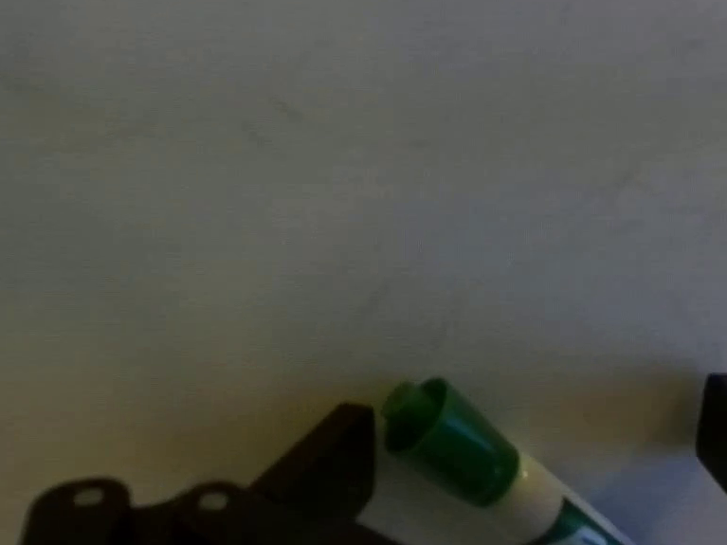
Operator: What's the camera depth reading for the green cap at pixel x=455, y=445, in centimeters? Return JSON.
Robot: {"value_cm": 13.0}
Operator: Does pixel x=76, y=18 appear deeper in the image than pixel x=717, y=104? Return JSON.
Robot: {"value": false}
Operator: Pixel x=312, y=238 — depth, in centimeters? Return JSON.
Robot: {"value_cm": 13.5}
